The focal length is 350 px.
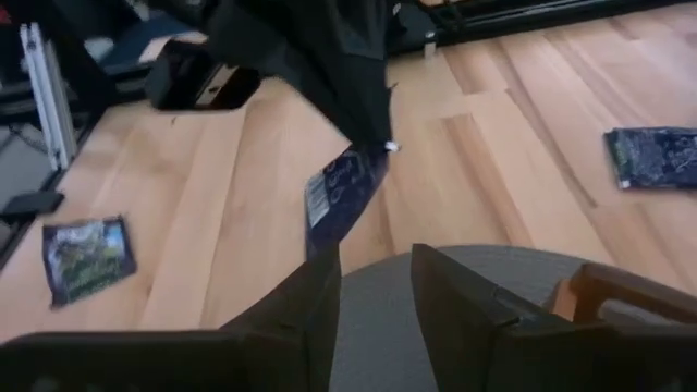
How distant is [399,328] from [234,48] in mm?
175

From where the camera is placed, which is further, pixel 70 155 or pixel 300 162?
pixel 70 155

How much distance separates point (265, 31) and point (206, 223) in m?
0.20

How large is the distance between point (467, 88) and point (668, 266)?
223 mm

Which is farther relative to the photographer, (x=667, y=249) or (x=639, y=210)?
(x=639, y=210)

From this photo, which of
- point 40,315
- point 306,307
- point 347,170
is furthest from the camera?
point 40,315

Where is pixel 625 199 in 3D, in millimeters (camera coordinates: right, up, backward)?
(198, -1, -248)

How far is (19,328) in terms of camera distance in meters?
0.26

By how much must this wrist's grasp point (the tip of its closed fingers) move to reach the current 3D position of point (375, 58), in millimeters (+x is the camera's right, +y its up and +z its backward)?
(0, 73, -27)

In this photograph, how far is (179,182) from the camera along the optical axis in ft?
1.10

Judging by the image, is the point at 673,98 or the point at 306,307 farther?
the point at 673,98

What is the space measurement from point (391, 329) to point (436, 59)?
313mm

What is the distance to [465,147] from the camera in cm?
30.6

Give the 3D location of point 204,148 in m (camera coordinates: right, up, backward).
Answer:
(-0.147, 0.052, -0.365)

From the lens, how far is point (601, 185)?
0.26 meters

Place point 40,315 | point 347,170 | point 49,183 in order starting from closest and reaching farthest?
point 347,170 < point 40,315 < point 49,183

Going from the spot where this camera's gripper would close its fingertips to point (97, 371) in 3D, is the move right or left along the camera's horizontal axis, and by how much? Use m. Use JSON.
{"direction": "left", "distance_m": 0.036}

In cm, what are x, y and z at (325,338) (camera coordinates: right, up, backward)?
(-0.4, -2.9, -7.3)

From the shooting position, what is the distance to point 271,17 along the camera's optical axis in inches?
5.26

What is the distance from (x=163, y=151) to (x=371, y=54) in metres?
0.31

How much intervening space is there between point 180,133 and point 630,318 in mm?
409

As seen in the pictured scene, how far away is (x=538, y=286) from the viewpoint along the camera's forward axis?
0.22 m

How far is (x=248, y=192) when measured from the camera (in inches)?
12.35

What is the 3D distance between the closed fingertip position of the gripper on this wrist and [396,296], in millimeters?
129

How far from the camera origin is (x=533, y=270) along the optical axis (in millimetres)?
224

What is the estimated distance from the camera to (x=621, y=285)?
0.487 feet

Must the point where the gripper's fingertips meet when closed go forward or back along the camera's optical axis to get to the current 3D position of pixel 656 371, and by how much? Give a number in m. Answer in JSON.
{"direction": "back", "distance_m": 0.073}
